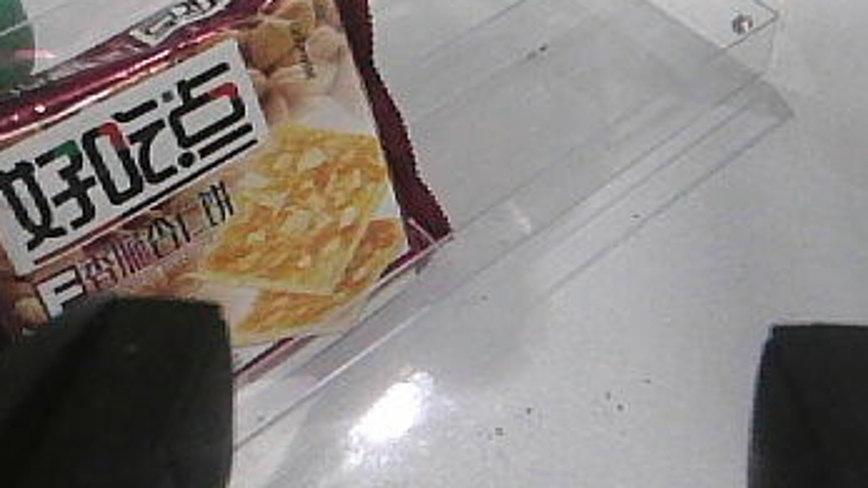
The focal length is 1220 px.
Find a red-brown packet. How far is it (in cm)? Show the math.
Location: (218, 156)
Edge pixels: (105, 40), (262, 354)
Apparent size = sqrt((262 - 105)^2 + (354 - 40)^2) = 351 px
Real size: about 11.1 cm
Distance from the camera = focal length * real size / apparent size = 1220 * 11.1 / 351 = 38.6 cm
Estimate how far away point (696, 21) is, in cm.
54.0
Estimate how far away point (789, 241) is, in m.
0.46
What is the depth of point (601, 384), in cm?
41.2
